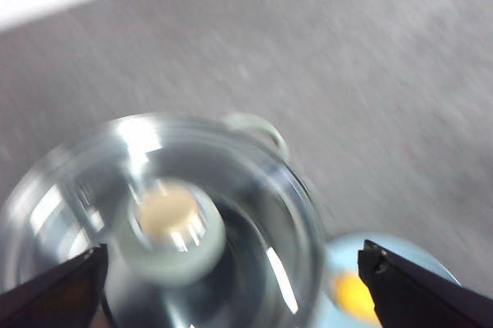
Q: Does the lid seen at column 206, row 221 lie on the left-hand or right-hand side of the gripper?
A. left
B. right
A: A.
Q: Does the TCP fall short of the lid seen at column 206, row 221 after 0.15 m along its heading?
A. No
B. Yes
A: A.
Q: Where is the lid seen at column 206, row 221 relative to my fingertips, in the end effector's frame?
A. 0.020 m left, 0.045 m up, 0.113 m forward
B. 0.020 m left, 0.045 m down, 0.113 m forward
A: B.
